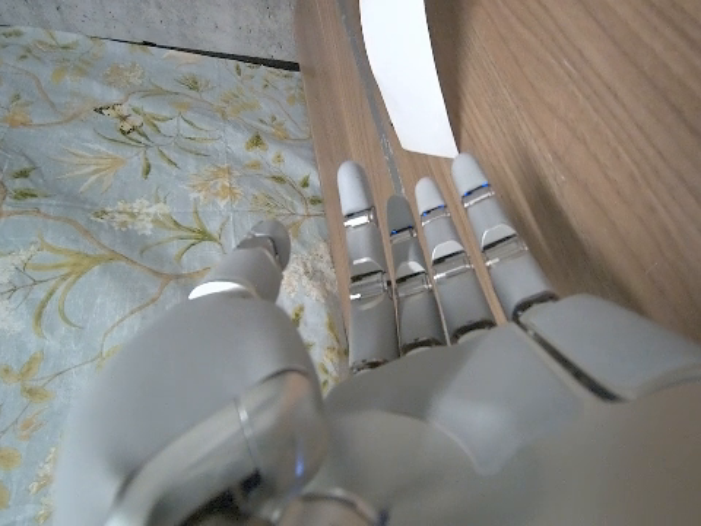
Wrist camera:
Hey, which is nearer the camera, the spot at (59, 363) or the spot at (698, 47)?
=> The spot at (698, 47).
Need the closer of the spot at (138, 206) and the spot at (472, 317) to the camera.
=> The spot at (472, 317).
What's the z-distance of the spot at (85, 76) from the camera?
=> 697mm.
Where along the depth axis is the spot at (440, 70), counting from the camera?
=> 300mm.
Depth to the spot at (580, 208), please.
=> 178mm.
How far does the spot at (440, 70) sit from the spot at (472, 317)?
=> 272mm.
